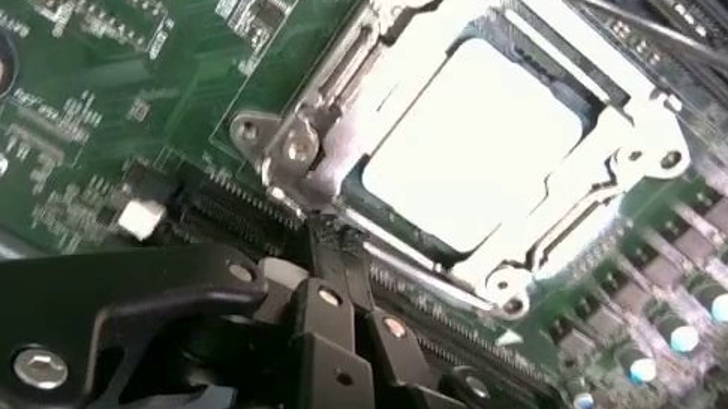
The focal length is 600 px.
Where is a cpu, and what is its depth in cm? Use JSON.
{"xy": [475, 141], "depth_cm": 14.3}
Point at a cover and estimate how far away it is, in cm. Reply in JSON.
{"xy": [324, 111], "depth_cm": 14.3}
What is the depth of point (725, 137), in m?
0.149
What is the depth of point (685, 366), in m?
0.189
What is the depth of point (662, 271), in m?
0.163
